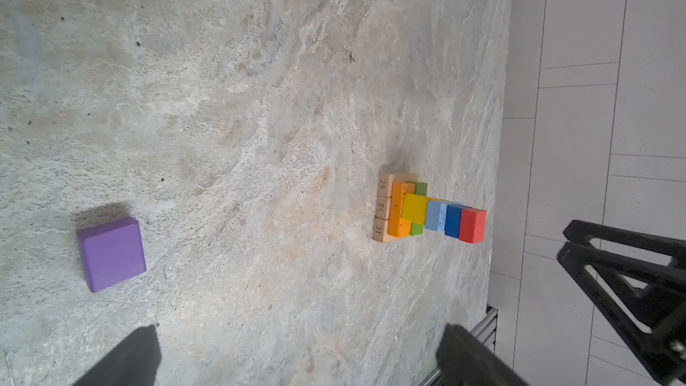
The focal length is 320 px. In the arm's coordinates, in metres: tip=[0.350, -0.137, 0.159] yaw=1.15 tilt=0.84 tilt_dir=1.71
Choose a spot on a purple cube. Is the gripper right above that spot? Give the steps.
Purple cube: pixel (109, 243)
Where the gripper would land: (136, 239)
Offset right in the image ≈ -0.014 m
Offset up in the image ≈ 0.001 m
Image right, in the arm's axes = (cos(yaw), sin(yaw)) = (cos(1.15), sin(1.15)) = (0.408, 0.913)
Image up, in the arm's axes = (-sin(yaw), cos(yaw)) = (-0.913, 0.408)
Move = offset right * image right + offset up * image up = -0.014 * (0.408, 0.913) + 0.001 * (-0.913, 0.408) = (-0.007, -0.012) m
Target = tip + move = (0.350, -0.137) + (-0.007, -0.012) = (0.343, -0.149) m
Length of the move = sqrt((-0.007)^2 + (-0.012)^2) = 0.014 m
Lined up (within 0.02 m)? 0.014 < 0.02, so yes
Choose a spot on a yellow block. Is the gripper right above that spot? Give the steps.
Yellow block: pixel (414, 202)
Where the gripper would land: (136, 239)
Offset right in the image ≈ 0.281 m
Offset up in the image ≈ -0.013 m, ignoring height (the point only appears above the landing spot because of the viewpoint)
Image right, in the arm's axes = (cos(yaw), sin(yaw)) = (cos(1.15), sin(1.15)) = (0.408, 0.913)
Image up, in the arm's axes = (-sin(yaw), cos(yaw)) = (-0.913, 0.408)
Move = offset right * image right + offset up * image up = 0.281 * (0.408, 0.913) + (-0.013) * (-0.913, 0.408) = (0.127, 0.251) m
Target = tip + move = (0.350, -0.137) + (0.127, 0.251) = (0.477, 0.114) m
Length of the move = sqrt(0.127^2 + 0.251^2) = 0.281 m
Lined up (within 0.02 m)? 0.281 >= 0.02, so no
